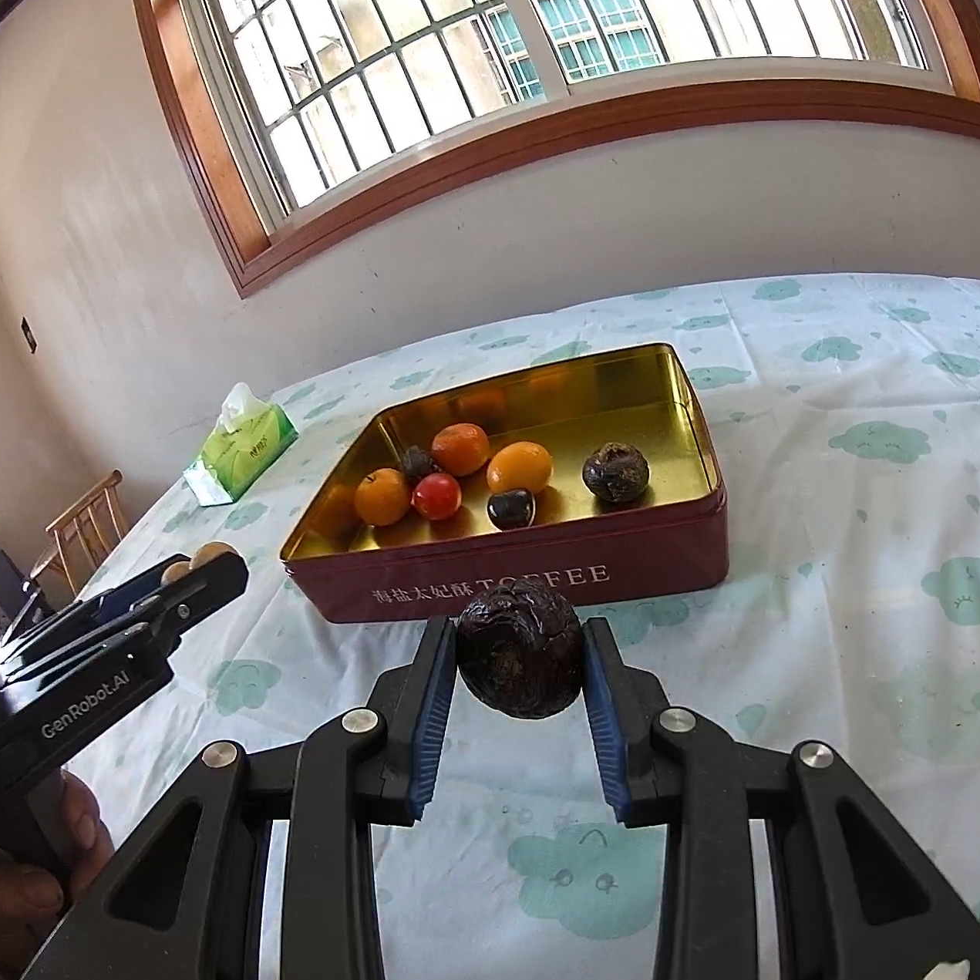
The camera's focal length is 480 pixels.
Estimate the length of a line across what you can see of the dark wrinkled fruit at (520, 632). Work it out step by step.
Physical size ≈ 3.6 cm
Edges: (520, 578), (520, 719)
Apparent size = 719 − 578 = 141 px
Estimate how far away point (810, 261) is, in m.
0.532
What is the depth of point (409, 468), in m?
0.318
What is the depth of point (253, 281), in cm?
83.0
